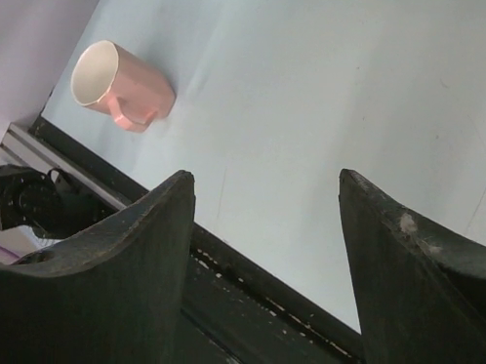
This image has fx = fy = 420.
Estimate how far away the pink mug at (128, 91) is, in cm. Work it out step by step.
True size ≈ 12.5 cm
Edge pixels: (77, 63), (168, 113)
Size in the image = sqrt((168 - 77)^2 + (113 - 63)^2) = 104 px
Distance from the camera = focal length * true size / size in the image = 420 * 12.5 / 104 = 50.5 cm
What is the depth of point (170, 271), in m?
0.111
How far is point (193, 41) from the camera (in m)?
0.589
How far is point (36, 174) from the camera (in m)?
0.498
